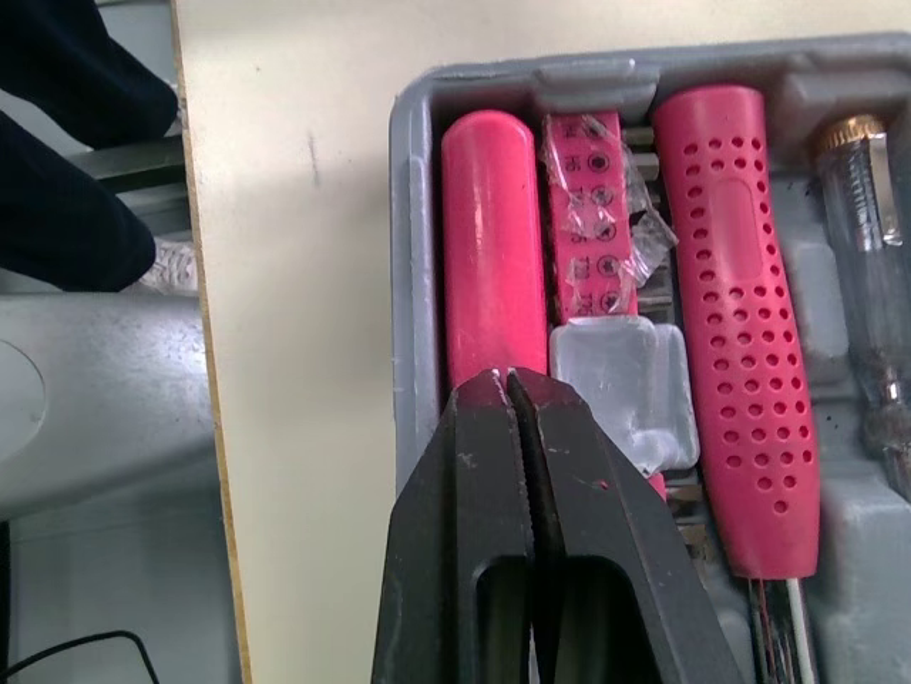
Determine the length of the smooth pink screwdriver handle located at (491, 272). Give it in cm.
about 5.0 cm

